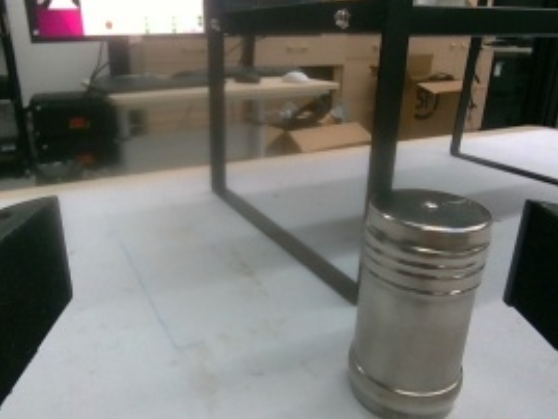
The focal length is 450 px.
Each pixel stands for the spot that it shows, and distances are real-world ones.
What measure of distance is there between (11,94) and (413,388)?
111.40 inches

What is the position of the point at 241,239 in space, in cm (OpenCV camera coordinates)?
(-2.7, 2.1, 31.8)

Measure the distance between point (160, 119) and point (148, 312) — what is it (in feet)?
7.309

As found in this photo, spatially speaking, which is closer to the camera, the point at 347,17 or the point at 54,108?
the point at 347,17

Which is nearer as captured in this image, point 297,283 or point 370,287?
point 370,287

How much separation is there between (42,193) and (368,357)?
35.4 centimetres

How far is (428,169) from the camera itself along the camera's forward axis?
493 mm

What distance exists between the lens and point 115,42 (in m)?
1.590

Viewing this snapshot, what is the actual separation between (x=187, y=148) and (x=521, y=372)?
1.707 metres

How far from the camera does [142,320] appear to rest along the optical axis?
0.745 ft

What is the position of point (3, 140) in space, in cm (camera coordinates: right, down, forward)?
(-163.9, -41.2, 252.5)

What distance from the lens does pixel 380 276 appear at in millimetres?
158

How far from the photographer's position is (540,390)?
0.195 metres

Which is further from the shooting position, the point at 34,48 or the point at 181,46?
the point at 34,48

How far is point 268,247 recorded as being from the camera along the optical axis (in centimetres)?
30.8

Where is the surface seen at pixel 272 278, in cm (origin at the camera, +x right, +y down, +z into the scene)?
(-0.4, 4.1, 26.9)

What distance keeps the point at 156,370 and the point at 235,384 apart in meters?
0.036

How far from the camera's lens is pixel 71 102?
240.6 centimetres

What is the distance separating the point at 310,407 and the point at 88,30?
1.592 metres

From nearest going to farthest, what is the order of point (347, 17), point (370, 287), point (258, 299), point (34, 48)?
point (370, 287)
point (347, 17)
point (258, 299)
point (34, 48)

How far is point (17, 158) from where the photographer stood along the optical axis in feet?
7.659

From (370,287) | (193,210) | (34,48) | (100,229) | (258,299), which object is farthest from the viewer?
(34,48)

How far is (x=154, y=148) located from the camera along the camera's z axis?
1.742 m
